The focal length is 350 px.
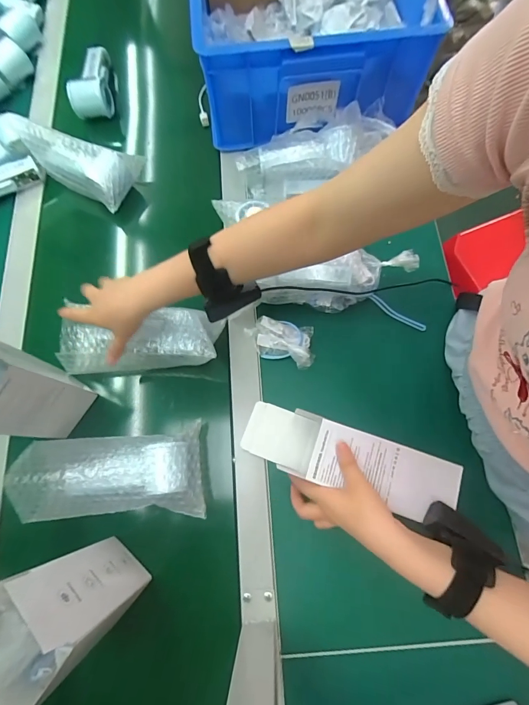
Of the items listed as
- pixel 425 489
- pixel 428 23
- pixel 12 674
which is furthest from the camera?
pixel 428 23

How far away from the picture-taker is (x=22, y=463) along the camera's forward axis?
414 millimetres

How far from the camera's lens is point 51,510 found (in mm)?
409

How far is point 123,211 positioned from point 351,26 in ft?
1.483

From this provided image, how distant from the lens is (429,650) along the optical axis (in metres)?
0.398

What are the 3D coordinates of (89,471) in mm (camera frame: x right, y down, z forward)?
(-198, 134, 399)

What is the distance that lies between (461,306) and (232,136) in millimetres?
444

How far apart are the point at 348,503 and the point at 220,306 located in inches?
9.95

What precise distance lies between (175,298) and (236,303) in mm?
72

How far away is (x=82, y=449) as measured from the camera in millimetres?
427

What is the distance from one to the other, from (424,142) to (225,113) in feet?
1.422

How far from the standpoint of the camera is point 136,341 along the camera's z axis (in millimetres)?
484

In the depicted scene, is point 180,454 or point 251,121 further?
point 251,121

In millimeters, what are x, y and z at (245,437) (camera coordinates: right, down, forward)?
(-26, 113, 469)

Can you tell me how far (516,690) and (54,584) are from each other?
47.6 centimetres

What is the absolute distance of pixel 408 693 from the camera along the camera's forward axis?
0.387 m

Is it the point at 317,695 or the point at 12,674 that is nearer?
the point at 12,674

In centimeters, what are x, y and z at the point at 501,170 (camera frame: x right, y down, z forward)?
(13.1, -10.0, 19.5)

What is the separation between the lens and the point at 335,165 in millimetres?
489

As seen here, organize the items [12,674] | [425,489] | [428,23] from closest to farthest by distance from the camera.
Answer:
[12,674]
[425,489]
[428,23]

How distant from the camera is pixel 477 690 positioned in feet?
1.253

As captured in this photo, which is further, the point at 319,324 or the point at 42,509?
the point at 319,324

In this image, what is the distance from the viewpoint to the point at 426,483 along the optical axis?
0.382 m
